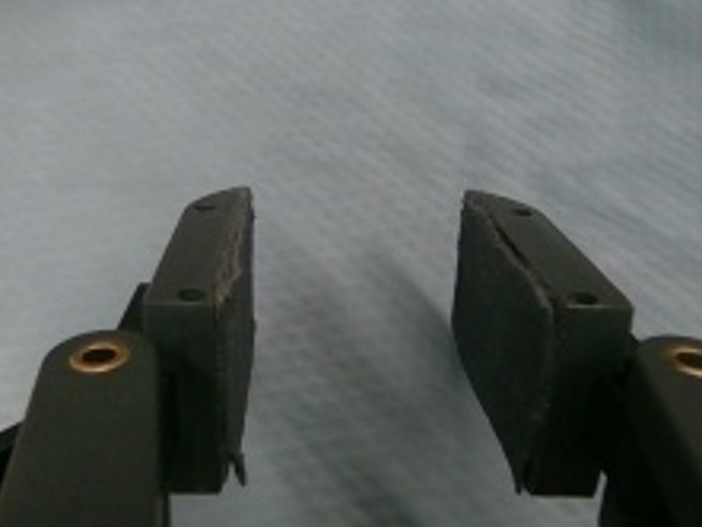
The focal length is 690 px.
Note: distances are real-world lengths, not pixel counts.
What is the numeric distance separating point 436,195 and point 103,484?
0.289 feet

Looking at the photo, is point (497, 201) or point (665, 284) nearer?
point (497, 201)

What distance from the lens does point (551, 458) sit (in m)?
0.076

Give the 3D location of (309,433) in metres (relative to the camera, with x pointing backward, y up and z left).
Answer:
(-0.108, -0.026, 0.007)

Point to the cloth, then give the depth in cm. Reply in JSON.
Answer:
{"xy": [420, 49], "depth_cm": 14.3}

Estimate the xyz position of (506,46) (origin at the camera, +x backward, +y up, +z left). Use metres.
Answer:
(-0.144, 0.045, -0.032)

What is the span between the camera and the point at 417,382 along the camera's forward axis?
0.112 metres

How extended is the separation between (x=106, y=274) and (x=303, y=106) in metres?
0.050

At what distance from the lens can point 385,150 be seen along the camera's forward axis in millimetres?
132

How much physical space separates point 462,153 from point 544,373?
0.067m

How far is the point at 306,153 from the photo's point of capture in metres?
0.131

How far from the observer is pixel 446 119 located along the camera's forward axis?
0.444 feet

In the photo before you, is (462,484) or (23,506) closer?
(23,506)

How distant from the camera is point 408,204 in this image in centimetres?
12.7

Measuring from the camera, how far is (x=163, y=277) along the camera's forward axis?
74 millimetres

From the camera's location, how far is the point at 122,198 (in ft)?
0.413

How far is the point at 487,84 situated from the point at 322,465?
81 mm

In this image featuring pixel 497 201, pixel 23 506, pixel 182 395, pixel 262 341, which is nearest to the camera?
pixel 23 506
